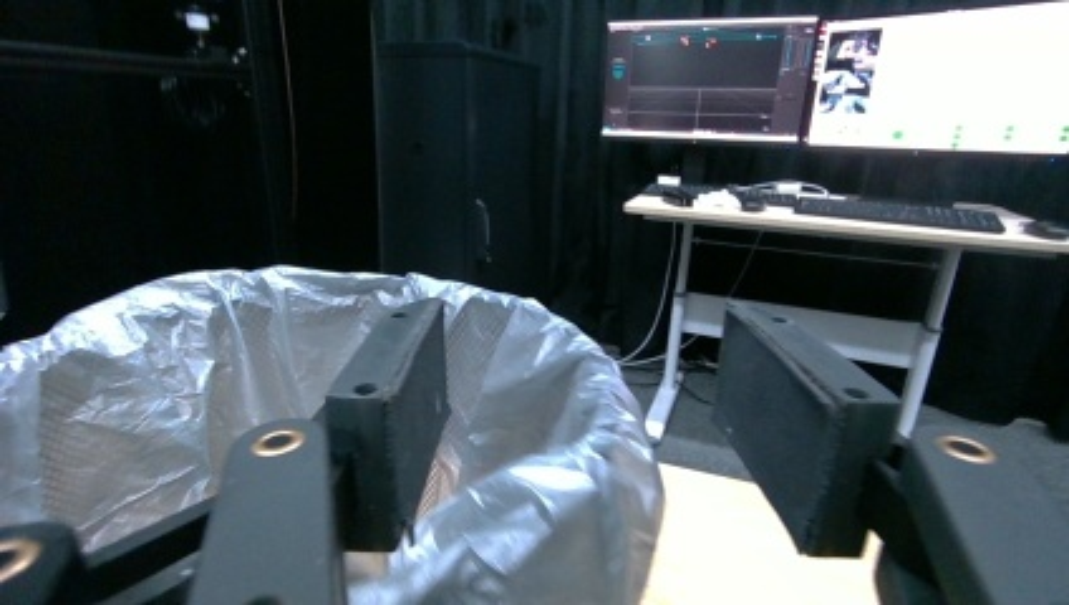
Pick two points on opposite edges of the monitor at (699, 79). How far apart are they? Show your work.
Physical span ≈ 58.4 cm
Edge pixels: (606, 79), (808, 79)
Apparent span = 808 − 606 = 202 px
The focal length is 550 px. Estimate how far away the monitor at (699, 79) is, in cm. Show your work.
Distance from the camera = focal length × physical span / apparent span = 550 × 58.4 / 202 = 159.0 cm
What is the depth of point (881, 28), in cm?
143.2
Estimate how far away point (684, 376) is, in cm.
207.5
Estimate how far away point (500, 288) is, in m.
1.92
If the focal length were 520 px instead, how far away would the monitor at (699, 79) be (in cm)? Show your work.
Distance from the camera = focal length × physical span / apparent span = 520 × 58.4 / 202 = 150.3 cm
